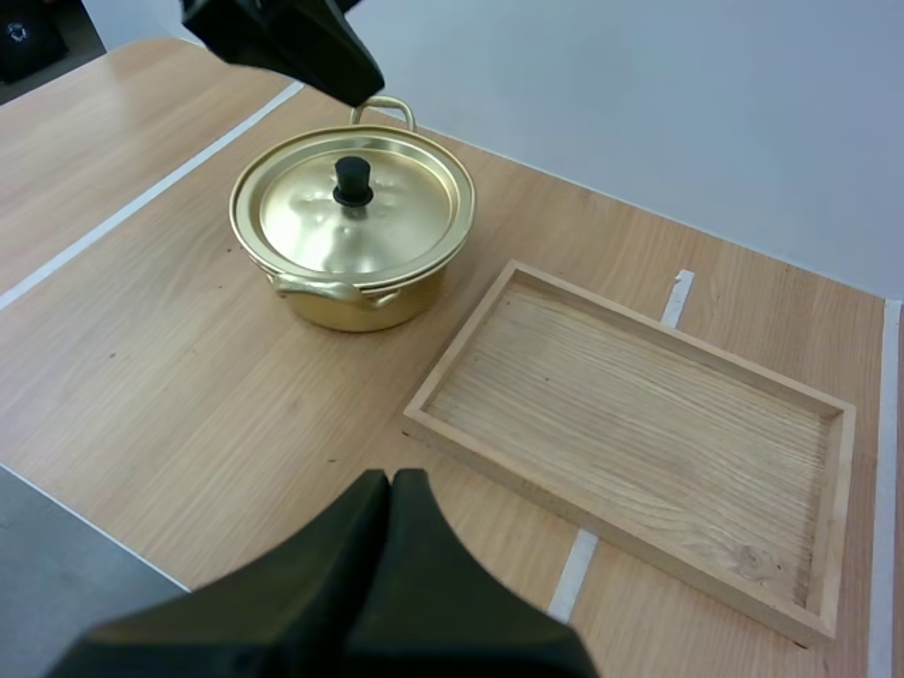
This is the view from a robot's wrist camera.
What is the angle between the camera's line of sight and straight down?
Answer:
37°.
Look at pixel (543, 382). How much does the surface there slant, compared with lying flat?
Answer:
0°.
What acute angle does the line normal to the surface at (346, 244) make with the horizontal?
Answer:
83°.
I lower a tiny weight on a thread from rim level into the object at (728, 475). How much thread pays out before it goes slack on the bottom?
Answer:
17 mm.
